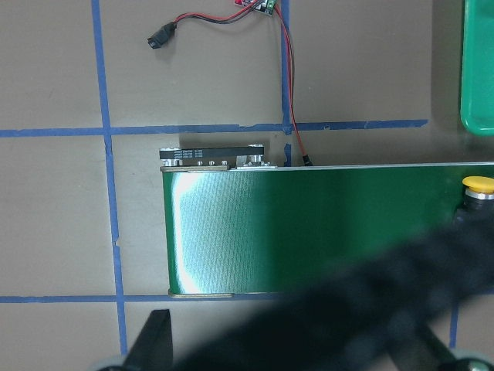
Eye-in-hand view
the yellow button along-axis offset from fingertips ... 9.9 inches
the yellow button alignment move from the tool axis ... right: 9.8 inches and up: 1.2 inches
